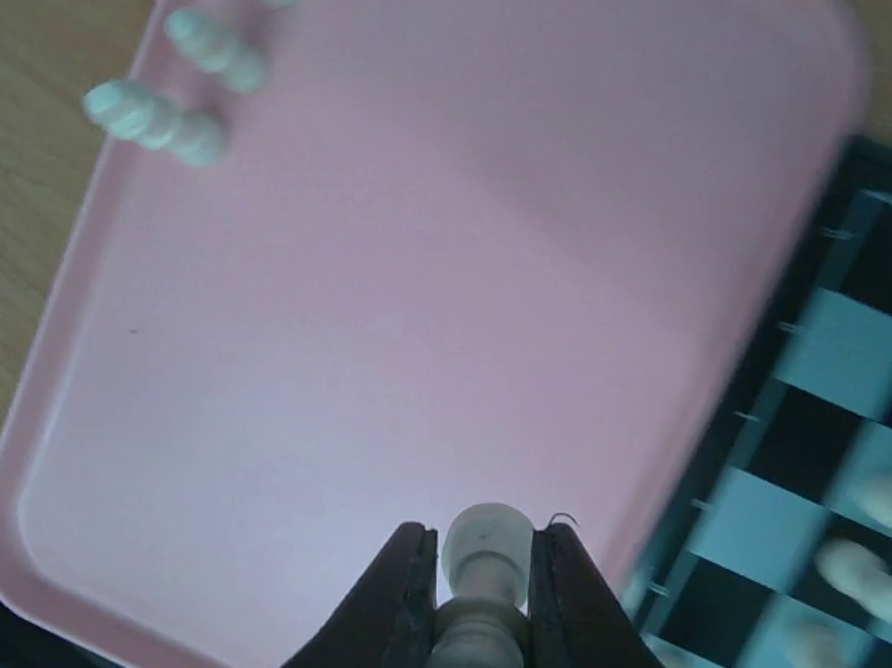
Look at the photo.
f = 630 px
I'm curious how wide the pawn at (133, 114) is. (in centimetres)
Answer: roughly 1.6 centimetres
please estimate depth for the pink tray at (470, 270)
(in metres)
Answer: roughly 0.217 metres
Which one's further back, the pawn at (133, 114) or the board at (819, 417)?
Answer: the board
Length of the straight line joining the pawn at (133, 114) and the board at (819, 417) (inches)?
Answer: roughly 8.8 inches
